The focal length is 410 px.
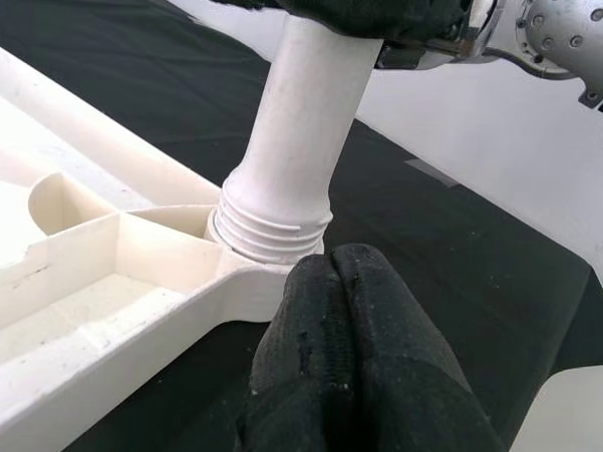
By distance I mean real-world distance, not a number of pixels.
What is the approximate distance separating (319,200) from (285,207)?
0.020 meters

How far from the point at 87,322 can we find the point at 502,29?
0.263 m

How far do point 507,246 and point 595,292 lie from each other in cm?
11.2

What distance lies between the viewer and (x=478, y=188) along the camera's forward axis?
1.740ft

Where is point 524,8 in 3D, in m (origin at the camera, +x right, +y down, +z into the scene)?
(0.114, -0.112, 0.205)

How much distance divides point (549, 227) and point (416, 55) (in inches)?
15.24

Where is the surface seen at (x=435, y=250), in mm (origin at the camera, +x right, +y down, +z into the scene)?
(132, 24, 399)

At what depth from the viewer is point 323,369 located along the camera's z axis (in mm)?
61

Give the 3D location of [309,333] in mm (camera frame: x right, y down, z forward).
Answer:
(1, 17, 66)

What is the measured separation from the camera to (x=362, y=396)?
0.201 feet

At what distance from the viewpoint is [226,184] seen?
222 millimetres

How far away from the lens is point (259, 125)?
0.660 ft

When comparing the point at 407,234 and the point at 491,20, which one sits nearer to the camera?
the point at 491,20

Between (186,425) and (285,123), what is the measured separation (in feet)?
0.479

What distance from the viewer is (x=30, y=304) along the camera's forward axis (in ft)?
0.654

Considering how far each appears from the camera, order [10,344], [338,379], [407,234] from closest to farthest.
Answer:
[338,379] < [10,344] < [407,234]

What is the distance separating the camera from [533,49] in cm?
21.4

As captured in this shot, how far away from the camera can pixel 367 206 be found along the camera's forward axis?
0.423 m

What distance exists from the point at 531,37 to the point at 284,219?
161mm

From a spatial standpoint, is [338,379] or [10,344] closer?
[338,379]

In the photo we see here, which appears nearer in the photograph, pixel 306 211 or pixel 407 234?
pixel 306 211

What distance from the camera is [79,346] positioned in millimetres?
194

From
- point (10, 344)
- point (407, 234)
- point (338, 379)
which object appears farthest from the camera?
point (407, 234)
